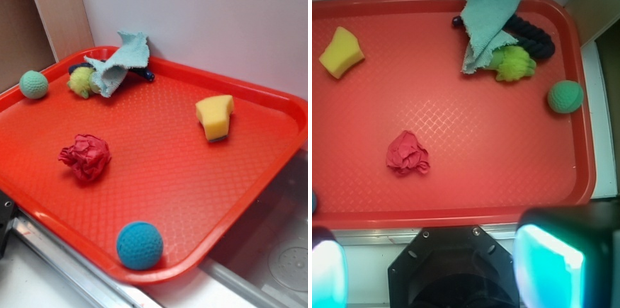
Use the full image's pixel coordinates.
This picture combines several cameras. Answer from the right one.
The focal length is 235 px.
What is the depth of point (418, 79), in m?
0.303
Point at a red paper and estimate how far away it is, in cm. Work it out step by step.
Position in the image: (406, 154)
Endpoints: (392, 142), (425, 174)
Size in the image = √((425 − 392)² + (174 − 142)²) = 46 px
Actual size ≈ 5.3 cm
Depth = focal length × actual size / size in the image = 235 × 5.3 / 46 = 27.1 cm
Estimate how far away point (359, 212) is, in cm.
28.8
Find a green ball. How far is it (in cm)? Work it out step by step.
Position in the image: (566, 96)
Endpoints: (547, 97), (583, 97)
Size in the image = 583 − 547 = 36 px
Actual size ≈ 4.3 cm
Depth = focal length × actual size / size in the image = 235 × 4.3 / 36 = 28.1 cm
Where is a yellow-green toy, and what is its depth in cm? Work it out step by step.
Position in the image: (513, 63)
Endpoints: (510, 45), (510, 81)
Size in the image = 81 − 45 = 36 px
Actual size ≈ 4.2 cm
Depth = focal length × actual size / size in the image = 235 × 4.2 / 36 = 27.4 cm
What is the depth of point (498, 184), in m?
0.294
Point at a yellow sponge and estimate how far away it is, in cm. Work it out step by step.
Position in the image: (341, 52)
Endpoints: (323, 65), (357, 38)
Size in the image = √((357 − 323)² + (65 − 38)²) = 43 px
Actual size ≈ 5.3 cm
Depth = focal length × actual size / size in the image = 235 × 5.3 / 43 = 29.0 cm
